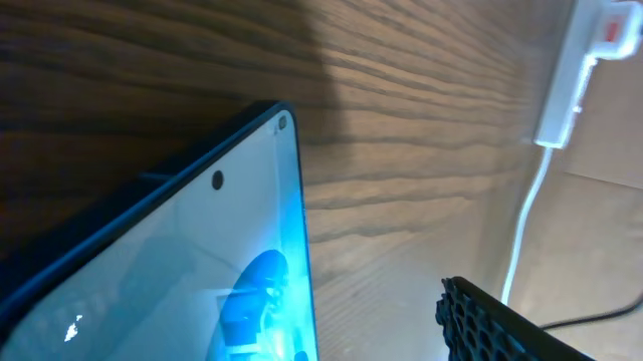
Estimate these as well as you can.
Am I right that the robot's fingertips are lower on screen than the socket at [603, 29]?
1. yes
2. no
1
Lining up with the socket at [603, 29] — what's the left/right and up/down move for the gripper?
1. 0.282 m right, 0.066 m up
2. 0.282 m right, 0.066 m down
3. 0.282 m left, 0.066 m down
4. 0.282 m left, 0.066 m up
1
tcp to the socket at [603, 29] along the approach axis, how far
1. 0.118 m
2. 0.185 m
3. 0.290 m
3
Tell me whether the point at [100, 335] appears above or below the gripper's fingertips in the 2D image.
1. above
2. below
2
